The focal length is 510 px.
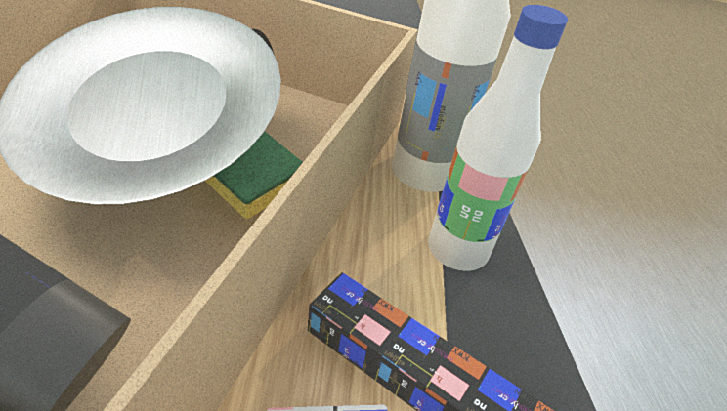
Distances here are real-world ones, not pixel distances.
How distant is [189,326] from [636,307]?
1408mm

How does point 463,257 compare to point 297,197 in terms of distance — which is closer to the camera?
point 297,197

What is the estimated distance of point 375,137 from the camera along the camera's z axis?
0.534 metres

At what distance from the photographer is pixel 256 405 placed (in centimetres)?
35.8

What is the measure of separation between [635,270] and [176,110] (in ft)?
4.702

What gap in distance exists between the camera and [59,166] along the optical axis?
397 millimetres

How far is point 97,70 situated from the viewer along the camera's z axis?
0.470 metres

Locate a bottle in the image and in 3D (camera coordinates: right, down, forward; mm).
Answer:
(496, 146), at (98, -43, 374)

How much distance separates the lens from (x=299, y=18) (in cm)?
58.7

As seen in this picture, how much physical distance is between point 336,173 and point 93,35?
27.8 centimetres

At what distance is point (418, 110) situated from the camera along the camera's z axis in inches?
19.12

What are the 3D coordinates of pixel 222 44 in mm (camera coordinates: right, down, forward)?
(-136, -155, 484)

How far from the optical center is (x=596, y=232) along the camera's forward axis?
5.173ft

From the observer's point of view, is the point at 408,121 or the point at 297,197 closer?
the point at 297,197

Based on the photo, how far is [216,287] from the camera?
282 mm

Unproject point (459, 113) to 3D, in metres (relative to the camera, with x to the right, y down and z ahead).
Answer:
(0.090, -0.086, 0.476)

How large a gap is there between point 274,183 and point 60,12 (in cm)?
36.4

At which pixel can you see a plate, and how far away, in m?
(138,104), 0.447 m
